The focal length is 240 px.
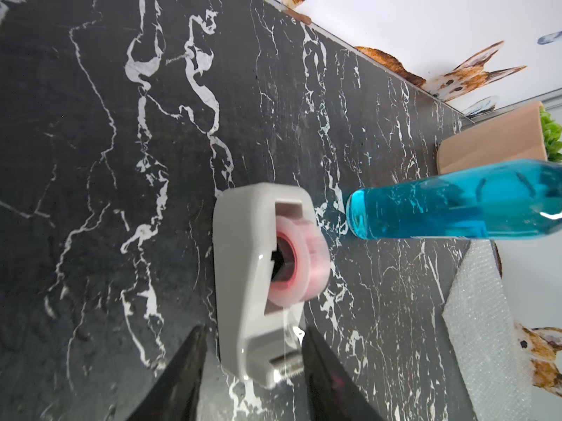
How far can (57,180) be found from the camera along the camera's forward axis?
110mm

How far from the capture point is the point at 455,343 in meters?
0.41

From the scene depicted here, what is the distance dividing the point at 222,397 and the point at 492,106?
0.81m

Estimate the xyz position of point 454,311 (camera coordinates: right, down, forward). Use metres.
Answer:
(0.277, 0.153, 0.418)

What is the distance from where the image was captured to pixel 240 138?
186 mm

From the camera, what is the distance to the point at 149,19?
0.483ft

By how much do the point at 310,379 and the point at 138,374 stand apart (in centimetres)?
10.3

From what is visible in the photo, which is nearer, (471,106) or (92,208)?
(92,208)

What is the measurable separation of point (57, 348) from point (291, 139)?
20.9 centimetres

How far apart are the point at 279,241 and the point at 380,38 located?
354 mm

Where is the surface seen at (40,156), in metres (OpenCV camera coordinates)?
(-0.122, -0.026, 0.106)

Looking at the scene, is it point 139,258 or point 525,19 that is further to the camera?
point 525,19

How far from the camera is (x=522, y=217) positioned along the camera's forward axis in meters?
0.17

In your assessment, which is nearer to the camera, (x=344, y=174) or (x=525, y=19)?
(x=344, y=174)

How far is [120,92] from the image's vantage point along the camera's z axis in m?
0.13

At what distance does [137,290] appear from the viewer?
0.427ft

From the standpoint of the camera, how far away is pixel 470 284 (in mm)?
481

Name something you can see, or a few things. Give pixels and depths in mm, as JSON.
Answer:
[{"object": "tape dispenser", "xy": [243, 255], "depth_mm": 135}]
